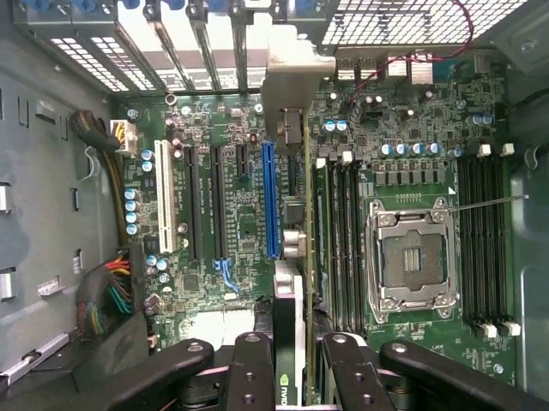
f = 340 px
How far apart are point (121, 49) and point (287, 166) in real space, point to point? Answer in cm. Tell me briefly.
Estimated: 14.0 centimetres.
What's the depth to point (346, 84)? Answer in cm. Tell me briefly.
27.0 centimetres or so.
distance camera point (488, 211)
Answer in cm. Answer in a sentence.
Its depth is about 28.2 centimetres.
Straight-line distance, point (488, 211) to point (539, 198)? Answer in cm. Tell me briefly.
Roughly 3.6 centimetres.
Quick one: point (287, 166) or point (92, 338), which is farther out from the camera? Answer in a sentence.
It would be point (287, 166).
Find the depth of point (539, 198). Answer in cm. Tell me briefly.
Close to 26.3 centimetres.
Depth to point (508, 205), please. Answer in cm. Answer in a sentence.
That's 28.7 centimetres.
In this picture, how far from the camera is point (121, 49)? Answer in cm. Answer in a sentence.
I'd say 18.7 centimetres.
